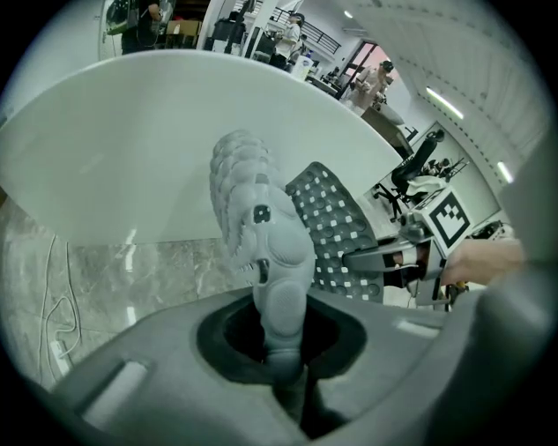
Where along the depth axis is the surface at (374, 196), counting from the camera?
roughly 1487 mm
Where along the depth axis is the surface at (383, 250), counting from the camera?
roughly 157 mm
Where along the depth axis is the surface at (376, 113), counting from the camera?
roughly 922 mm
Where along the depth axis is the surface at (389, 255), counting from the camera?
roughly 152 mm
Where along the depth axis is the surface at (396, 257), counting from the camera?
roughly 145 mm
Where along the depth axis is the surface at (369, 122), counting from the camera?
roughly 1016 mm
